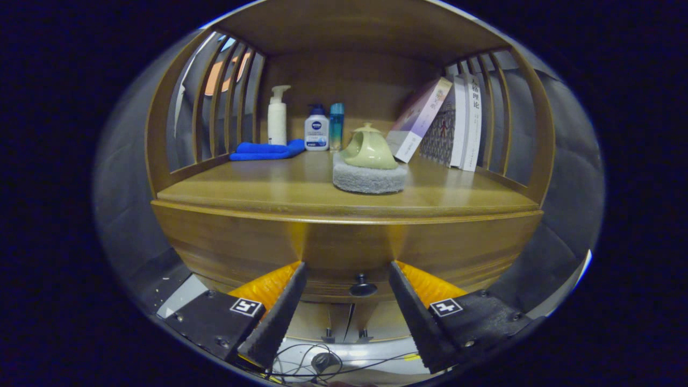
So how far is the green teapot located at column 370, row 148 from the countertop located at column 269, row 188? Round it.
About 10 cm.
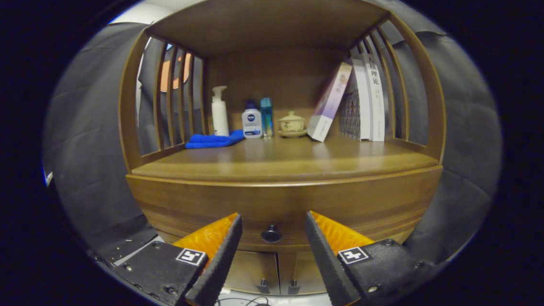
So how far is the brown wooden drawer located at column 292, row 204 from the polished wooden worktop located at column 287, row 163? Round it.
About 7 cm.
